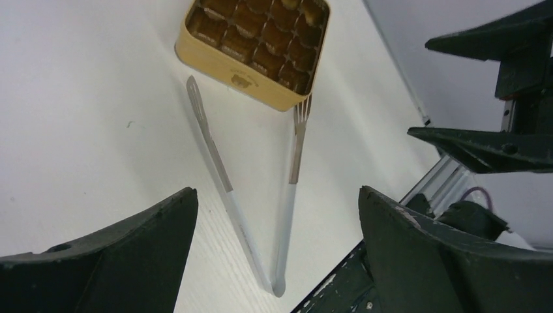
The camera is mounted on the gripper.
For the next grasp on the small shiny dimpled tray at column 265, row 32, shift left or shift right? left
how much further forward from the jaw tips to the small shiny dimpled tray
Spell it out. twenty-nine centimetres
